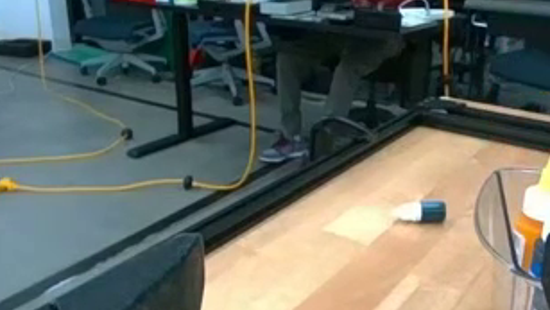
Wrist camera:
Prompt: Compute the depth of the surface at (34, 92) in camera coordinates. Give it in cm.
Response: 414

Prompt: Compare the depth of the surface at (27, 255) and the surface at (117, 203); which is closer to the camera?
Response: surface at (27, 255)

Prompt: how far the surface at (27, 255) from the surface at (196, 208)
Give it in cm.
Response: 67

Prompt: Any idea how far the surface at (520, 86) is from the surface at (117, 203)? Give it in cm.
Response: 176

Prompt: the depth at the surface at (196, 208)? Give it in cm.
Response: 251

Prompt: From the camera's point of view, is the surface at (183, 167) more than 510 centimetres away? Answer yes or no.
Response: No

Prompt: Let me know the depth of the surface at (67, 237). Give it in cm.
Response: 228

